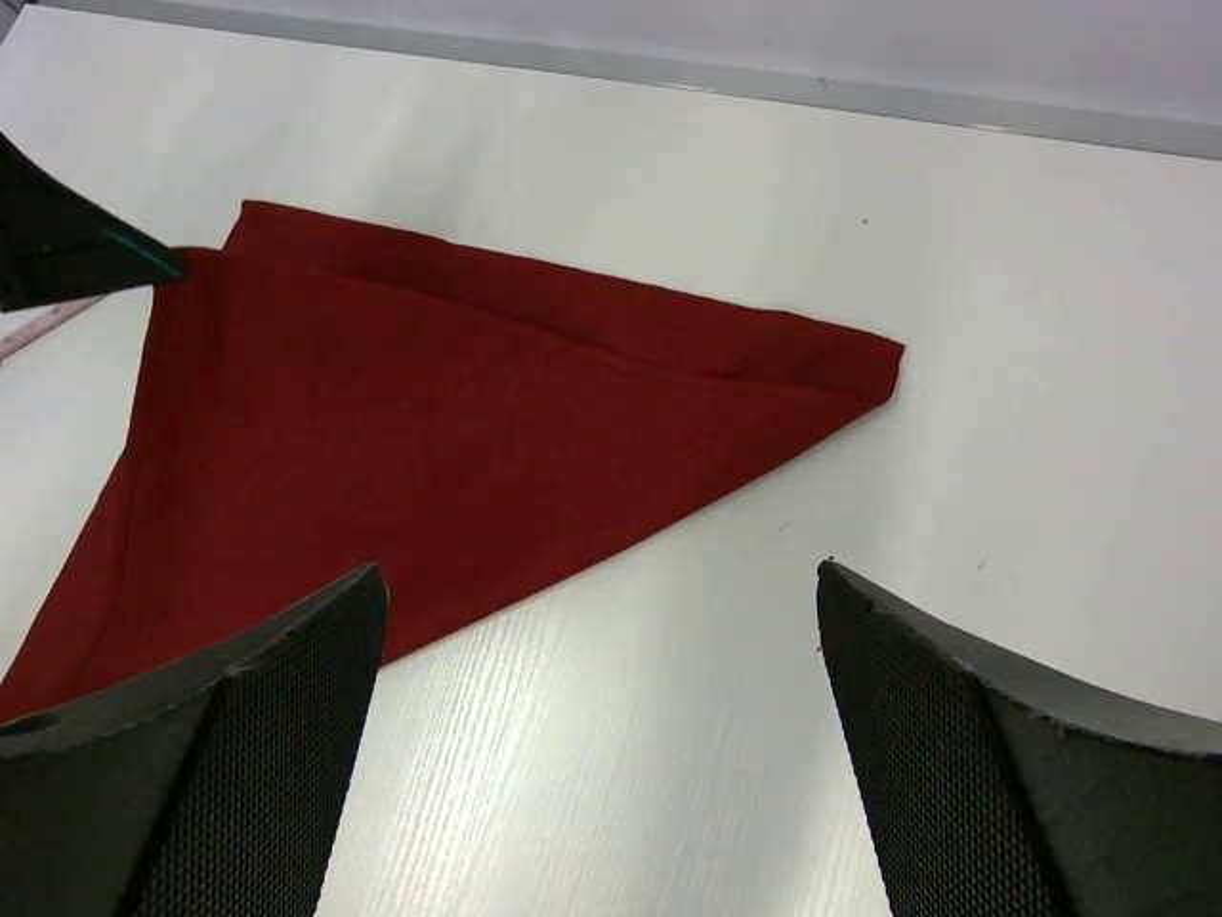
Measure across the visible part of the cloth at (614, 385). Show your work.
Physical size ~ 53.7 cm
Edges: (117, 463), (890, 342)
Apparent size = sqrt((890 - 117)**2 + (463 - 342)**2) = 782 px
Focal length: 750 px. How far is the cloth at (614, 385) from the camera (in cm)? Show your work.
Depth = focal length * physical size / apparent size = 750 * 53.7 / 782 = 51.5 cm
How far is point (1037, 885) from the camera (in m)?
0.072
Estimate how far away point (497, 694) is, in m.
0.436
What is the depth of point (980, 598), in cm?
39.3
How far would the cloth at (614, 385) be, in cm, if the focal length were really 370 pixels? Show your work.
Depth = focal length * physical size / apparent size = 370 * 53.7 / 782 = 25.4 cm
